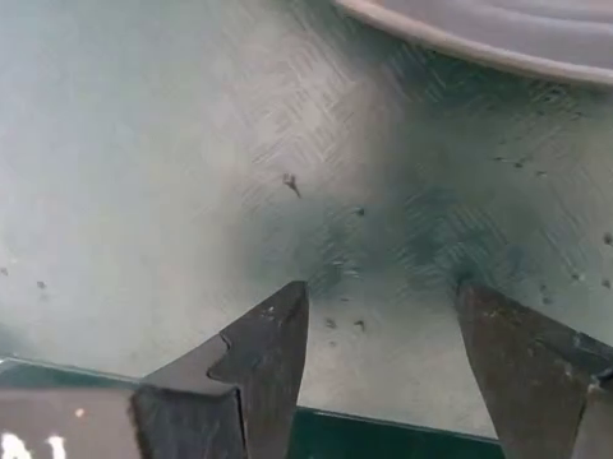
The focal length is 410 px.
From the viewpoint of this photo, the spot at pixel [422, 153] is 10.3cm away.
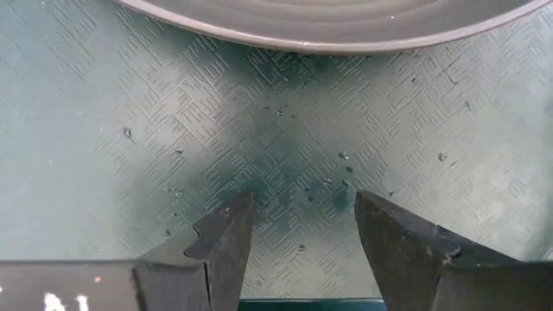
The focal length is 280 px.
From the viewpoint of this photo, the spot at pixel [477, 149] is 11.9cm away.
